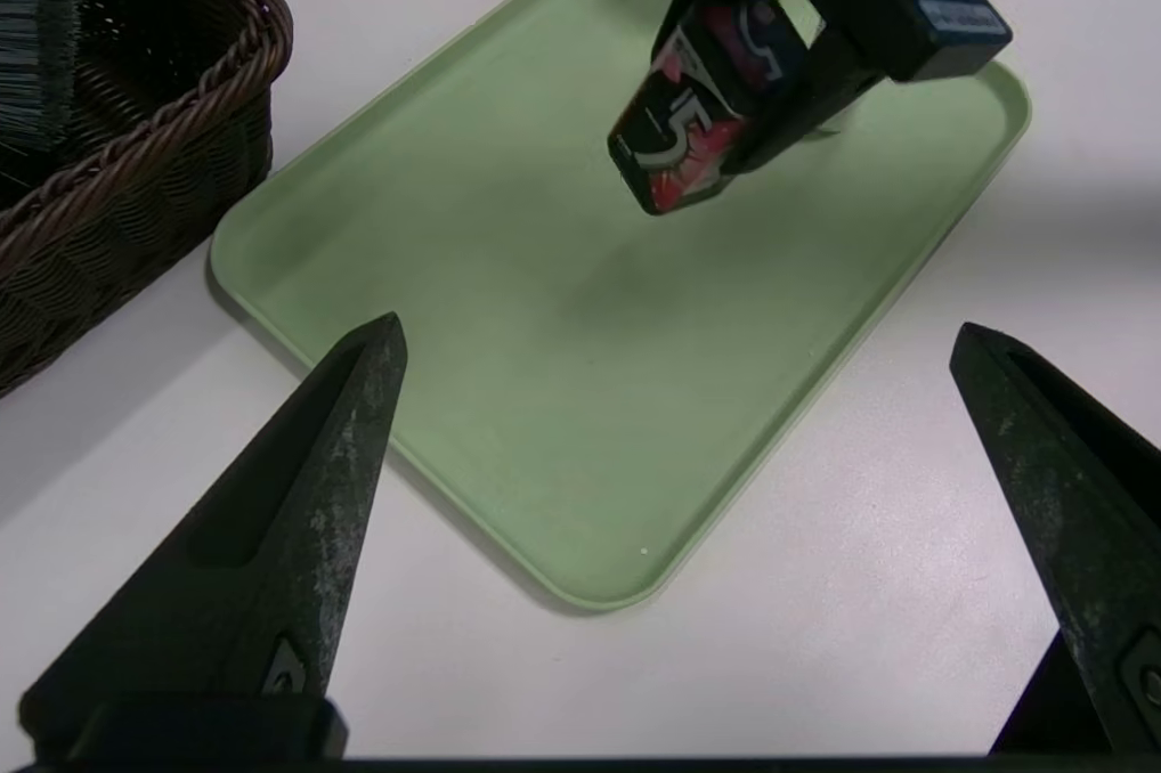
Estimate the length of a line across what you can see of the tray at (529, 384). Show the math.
Real size ≈ 27.1 cm
Edge pixels: (458, 35), (827, 377)
Apparent size = sqrt((827 - 458)^2 + (377 - 35)^2) = 503 px
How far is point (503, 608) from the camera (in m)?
0.303
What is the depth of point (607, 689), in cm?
29.3
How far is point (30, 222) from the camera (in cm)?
24.5
